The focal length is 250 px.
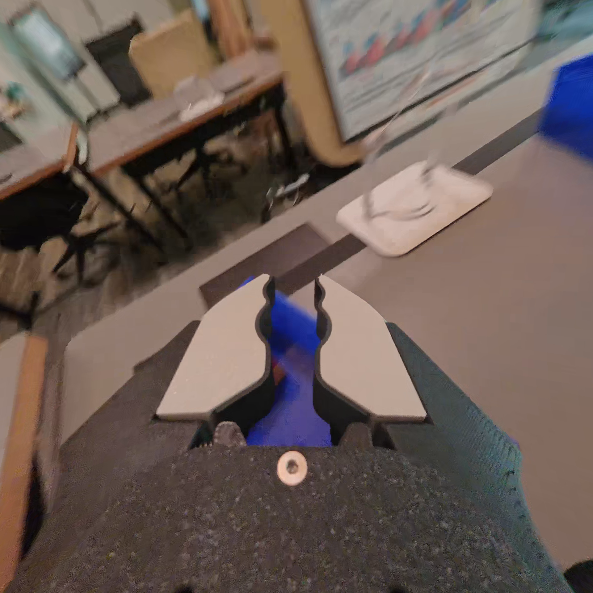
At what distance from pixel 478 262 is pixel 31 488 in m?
0.696

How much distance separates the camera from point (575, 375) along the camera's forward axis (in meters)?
0.257

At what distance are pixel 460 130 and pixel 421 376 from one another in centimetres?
69.1

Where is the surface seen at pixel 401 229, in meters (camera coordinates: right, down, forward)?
(0.178, -0.114, 0.424)

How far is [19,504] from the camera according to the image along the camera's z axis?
0.287 meters

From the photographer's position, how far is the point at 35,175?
3.508ft

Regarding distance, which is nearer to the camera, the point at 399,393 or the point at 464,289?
the point at 399,393

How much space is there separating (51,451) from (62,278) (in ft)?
7.065

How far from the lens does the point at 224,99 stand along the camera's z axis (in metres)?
1.240

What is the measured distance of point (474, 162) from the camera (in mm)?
477

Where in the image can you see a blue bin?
(292, 337)

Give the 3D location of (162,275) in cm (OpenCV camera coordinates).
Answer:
(-90.5, -14.5, 167.7)

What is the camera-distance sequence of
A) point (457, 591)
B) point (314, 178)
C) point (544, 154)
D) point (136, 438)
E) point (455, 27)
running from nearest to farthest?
point (457, 591) < point (136, 438) < point (455, 27) < point (544, 154) < point (314, 178)

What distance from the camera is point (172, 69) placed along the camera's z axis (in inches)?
46.54

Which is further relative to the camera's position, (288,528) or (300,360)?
(300,360)

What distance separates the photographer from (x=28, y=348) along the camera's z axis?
16.04 inches

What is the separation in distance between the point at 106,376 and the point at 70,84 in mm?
5718

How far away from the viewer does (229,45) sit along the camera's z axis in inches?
75.41
